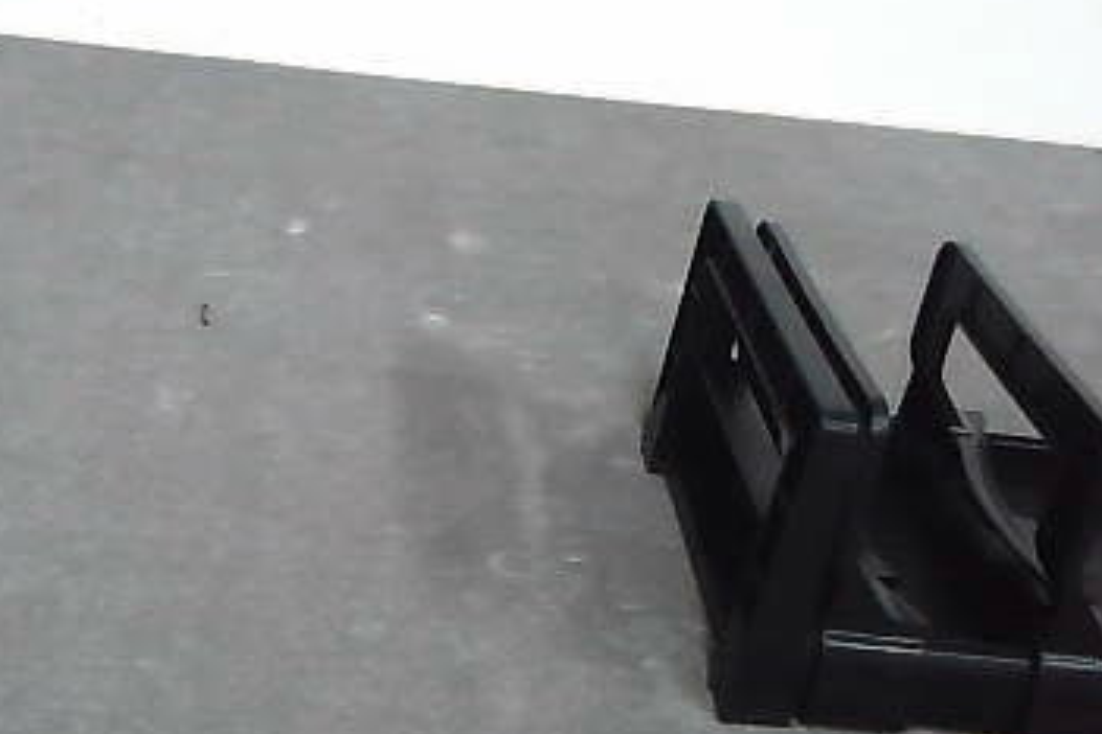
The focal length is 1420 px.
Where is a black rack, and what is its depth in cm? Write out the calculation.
Position in the image: (1078, 591)
Edges: (977, 731), (1013, 306)
Apparent size = √((1013 - 977)² + (731 - 306)²) = 427 px
Actual size ≈ 10.1 cm
Depth = focal length × actual size / apparent size = 1420 × 10.1 / 427 = 33.6 cm
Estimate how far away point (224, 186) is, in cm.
56.1
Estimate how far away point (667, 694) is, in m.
0.326
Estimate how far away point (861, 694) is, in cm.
31.9
